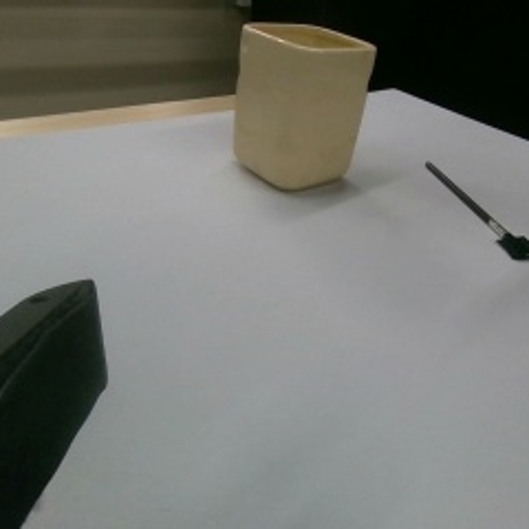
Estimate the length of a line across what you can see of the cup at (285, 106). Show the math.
Physical span ≈ 9.8 cm
Endpoints: (237, 102), (362, 113)
Span in pixels = sqrt((362 - 237)^2 + (113 - 102)^2) = 125 px
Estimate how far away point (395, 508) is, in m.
0.181
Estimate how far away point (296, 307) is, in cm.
27.0
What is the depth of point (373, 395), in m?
0.225
